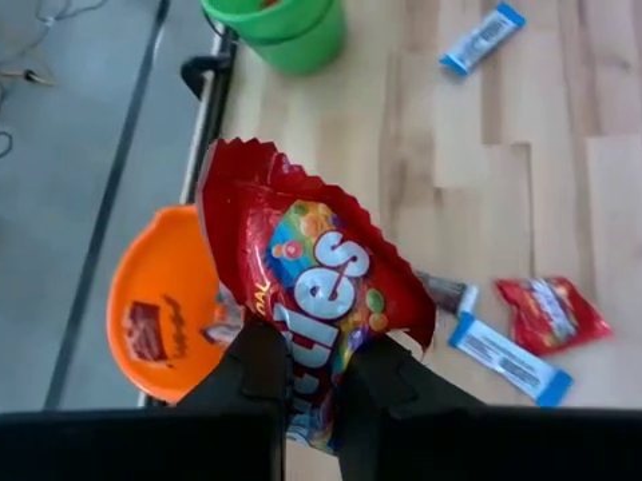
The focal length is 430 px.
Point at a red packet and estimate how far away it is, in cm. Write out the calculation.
Location: (558, 322)
Edges: (544, 278), (566, 348)
Span in the image = sqrt((566 - 544)^2 + (348 - 278)^2) = 73 px
Physical span ≈ 5.8 cm
Depth = focal length * physical span / span in the image = 430 * 5.8 / 73 = 34.2 cm
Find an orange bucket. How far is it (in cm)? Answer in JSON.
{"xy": [162, 302], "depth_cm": 44.0}
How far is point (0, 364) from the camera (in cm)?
181.9
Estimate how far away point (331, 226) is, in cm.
9.5
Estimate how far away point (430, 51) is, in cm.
49.2
